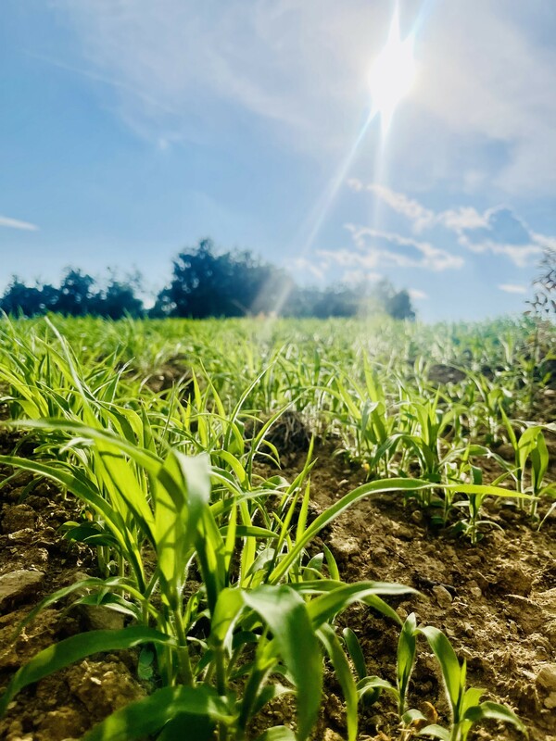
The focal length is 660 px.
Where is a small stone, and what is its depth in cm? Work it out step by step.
Location: (100, 618)
Edges: (76, 610), (122, 624)
Span in pixels = sqrt((122 - 76)^2 + (624 - 610)^2) = 48 px
Physical span: about 3.5 cm
Depth = focal length * physical span / span in pixels = 660 * 3.5 / 48 = 48.1 cm
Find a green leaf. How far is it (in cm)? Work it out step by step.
Location: (338, 510)
Edges: (270, 575), (418, 479)
Span in pixels = sqrt((418 - 270)^2 + (575 - 479)^2) = 176 px
Physical span: about 10.9 cm
Depth = focal length * physical span / span in pixels = 660 * 10.9 / 176 = 40.9 cm
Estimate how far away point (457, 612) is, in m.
0.579
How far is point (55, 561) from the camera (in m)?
0.553
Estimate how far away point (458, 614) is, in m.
0.577
